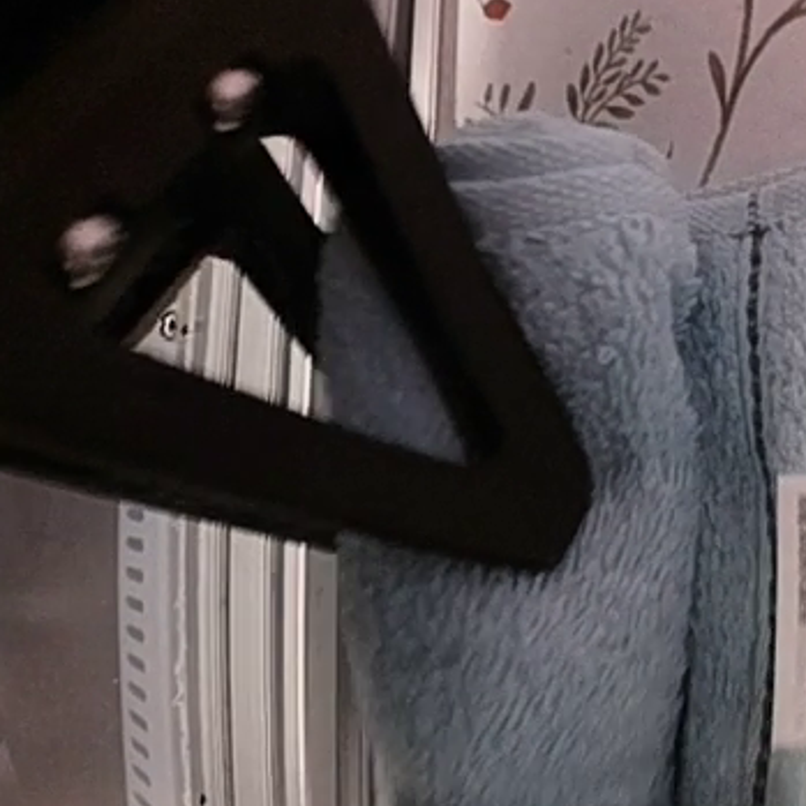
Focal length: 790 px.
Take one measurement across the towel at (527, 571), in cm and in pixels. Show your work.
Real size ≈ 4.8 cm
Endpoints: (340, 571), (691, 571)
Size in the image = 691 − 340 = 351 px
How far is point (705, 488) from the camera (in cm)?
11.2
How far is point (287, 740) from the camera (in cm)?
19.6
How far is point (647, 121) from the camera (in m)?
0.12
